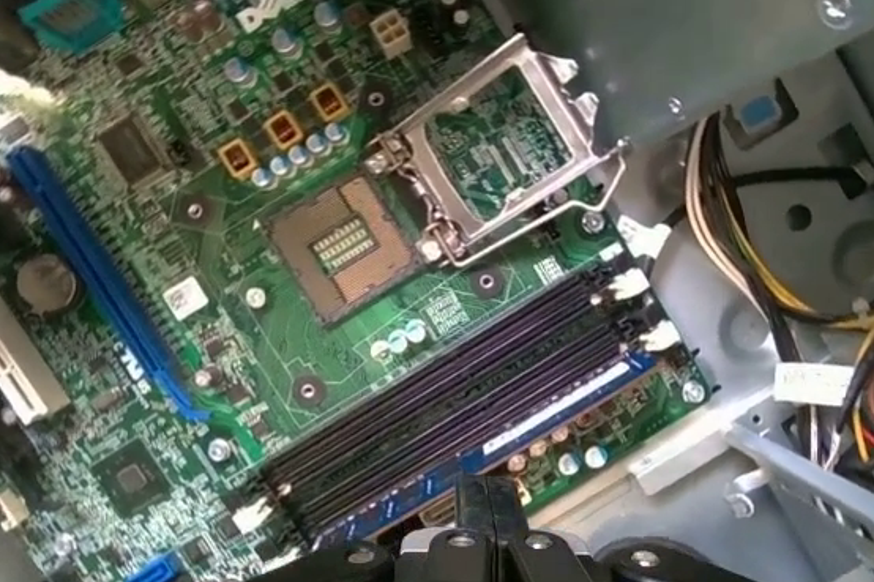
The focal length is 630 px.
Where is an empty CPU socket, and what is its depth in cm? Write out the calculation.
Location: (351, 248)
Edge pixels: (314, 199), (373, 296)
Size in pixels = √((373 - 314)² + (296 - 199)²) = 114 px
Physical size ≈ 4.0 cm
Depth = focal length · physical size / size in pixels = 630 · 4.0 / 114 = 22.1 cm
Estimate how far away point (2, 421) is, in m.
0.213
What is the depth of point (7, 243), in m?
0.214
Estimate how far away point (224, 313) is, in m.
0.223
